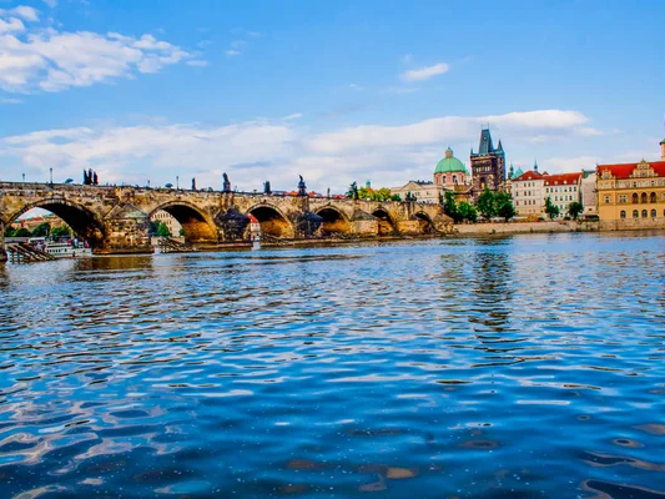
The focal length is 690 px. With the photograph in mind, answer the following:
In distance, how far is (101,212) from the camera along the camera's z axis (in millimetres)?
56901

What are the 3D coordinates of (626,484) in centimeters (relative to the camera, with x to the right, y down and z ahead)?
(189, 151, 449)

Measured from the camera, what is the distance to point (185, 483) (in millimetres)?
4728

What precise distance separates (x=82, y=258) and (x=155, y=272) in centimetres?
2326

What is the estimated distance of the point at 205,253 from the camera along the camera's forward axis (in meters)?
56.3

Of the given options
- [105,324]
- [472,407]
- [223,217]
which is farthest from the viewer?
[223,217]

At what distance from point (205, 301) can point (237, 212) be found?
180 ft

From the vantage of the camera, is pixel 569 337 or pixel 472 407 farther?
pixel 569 337

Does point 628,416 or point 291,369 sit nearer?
point 628,416

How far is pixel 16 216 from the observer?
1948 inches

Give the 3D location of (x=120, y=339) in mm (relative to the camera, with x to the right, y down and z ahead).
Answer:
(-3395, 1448, 11055)

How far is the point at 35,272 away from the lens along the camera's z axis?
33049 millimetres

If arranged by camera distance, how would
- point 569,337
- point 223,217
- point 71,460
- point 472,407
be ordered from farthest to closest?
point 223,217 → point 569,337 → point 472,407 → point 71,460

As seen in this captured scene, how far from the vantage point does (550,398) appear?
6.67m

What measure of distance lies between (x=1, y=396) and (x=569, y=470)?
586cm

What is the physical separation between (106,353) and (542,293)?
1039 centimetres

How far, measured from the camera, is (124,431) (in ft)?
19.8

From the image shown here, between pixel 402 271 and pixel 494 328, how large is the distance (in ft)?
50.4

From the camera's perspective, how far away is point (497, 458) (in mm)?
5039

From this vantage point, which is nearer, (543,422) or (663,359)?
(543,422)

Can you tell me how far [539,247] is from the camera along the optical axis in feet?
159

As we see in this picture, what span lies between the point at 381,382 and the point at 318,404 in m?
1.10

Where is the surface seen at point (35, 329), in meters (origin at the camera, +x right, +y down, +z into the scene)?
(-5.44, 1.48, 12.63)
